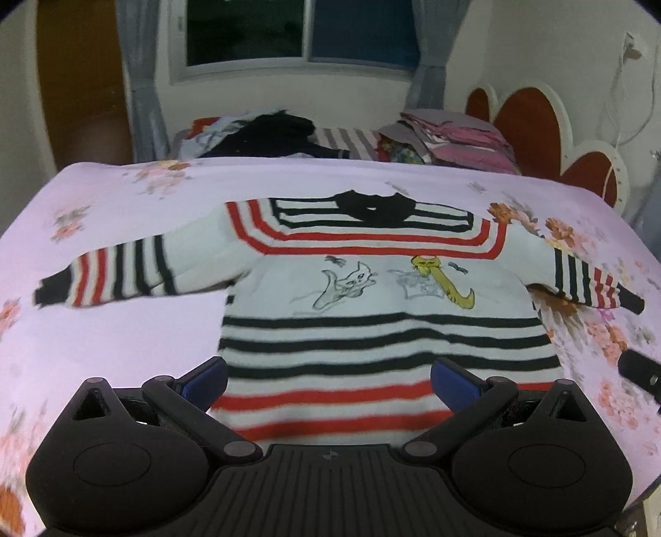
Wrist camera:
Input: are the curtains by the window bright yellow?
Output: No, they're grey.
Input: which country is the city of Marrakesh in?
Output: Marrakesh is in Morocco.
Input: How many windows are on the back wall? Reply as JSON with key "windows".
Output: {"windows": 1}
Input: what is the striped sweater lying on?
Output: The striped sweater is lying on the bed, on top of a floral sheet.
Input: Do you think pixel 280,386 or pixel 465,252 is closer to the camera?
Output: Pixel 280,386, it seems.
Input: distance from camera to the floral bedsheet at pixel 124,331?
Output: Around 12.8 inches.
